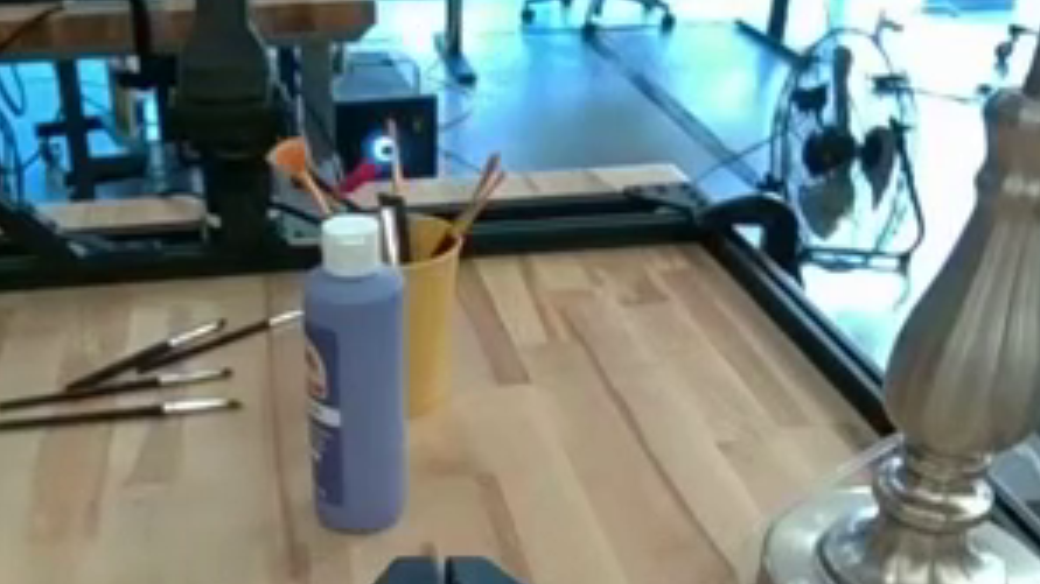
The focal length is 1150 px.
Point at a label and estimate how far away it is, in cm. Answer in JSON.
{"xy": [327, 428], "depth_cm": 57.0}
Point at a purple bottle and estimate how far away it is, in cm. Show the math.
Position in the image: (355, 312)
Endpoints: (309, 374), (404, 374)
Size in pixels = 404 - 309 = 95 px
Physical size: about 4.6 cm
Depth = focal length * physical size / size in pixels = 1150 * 4.6 / 95 = 55.7 cm
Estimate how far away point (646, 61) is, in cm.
417.9
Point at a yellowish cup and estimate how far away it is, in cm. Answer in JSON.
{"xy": [435, 271], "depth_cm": 63.6}
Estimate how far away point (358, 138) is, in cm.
216.6
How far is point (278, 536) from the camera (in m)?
0.598
